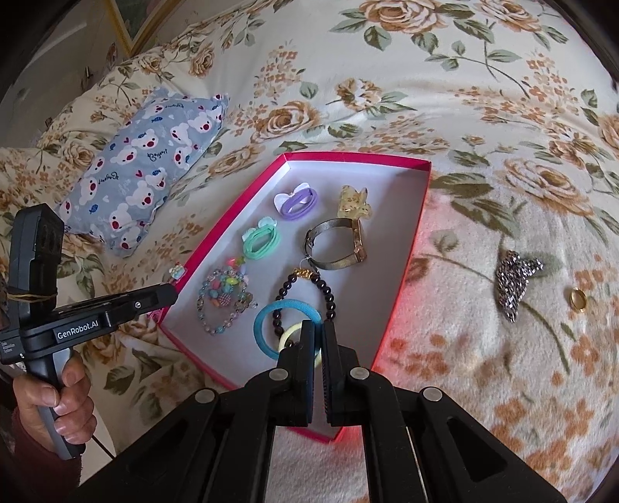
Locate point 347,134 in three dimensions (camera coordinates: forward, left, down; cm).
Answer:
(40.7, -6.4, -25.1)

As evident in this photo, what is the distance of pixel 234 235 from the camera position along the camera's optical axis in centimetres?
28.2

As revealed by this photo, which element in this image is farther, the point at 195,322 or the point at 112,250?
the point at 112,250

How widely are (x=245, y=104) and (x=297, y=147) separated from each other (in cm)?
26.3

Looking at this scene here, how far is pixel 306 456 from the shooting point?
12.2 cm

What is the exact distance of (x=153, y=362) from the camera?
247mm

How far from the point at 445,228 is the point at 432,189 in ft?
0.232

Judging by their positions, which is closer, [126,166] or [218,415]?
[218,415]

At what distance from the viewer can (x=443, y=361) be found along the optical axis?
136 mm

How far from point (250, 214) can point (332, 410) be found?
0.274 meters

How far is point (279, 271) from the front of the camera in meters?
0.231

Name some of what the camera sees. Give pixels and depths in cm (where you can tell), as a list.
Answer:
- purple hair tie [295,201]
- green hair tie [261,240]
- colourful bead bracelet [222,302]
- silver sparkly clip [514,279]: 15.1 cm
- white-lined box [348,156]: 28.5 cm
- black bead bracelet [309,293]

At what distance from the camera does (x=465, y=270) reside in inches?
6.86

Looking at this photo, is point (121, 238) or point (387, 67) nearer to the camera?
point (387, 67)

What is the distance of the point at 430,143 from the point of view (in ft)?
1.003

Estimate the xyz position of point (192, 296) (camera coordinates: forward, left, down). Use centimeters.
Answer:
(23.9, 13.5, 3.5)

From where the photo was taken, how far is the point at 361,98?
16.20 inches

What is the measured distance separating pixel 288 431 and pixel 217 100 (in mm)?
834
